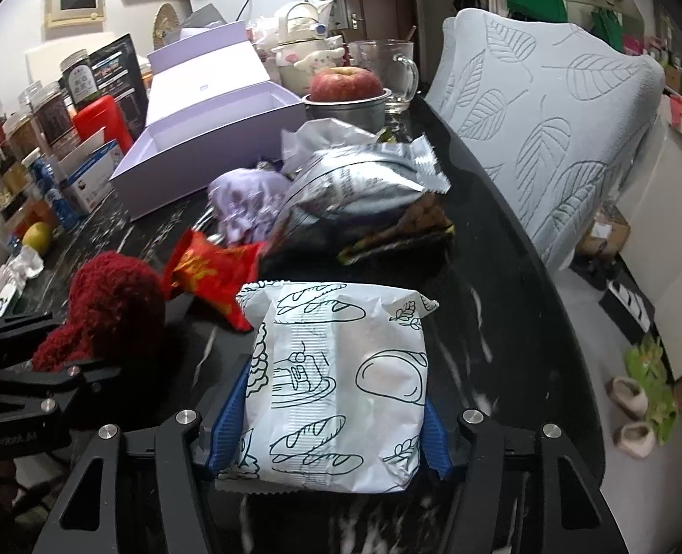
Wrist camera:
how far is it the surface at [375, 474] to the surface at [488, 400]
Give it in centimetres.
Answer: Straight line: 7.1 centimetres.
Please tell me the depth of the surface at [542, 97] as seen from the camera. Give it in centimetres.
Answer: 26.0 centimetres or so.
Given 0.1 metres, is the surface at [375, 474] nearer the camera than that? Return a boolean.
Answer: true
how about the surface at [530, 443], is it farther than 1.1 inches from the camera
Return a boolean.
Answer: true
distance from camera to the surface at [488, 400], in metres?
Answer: Approximately 0.115 metres.
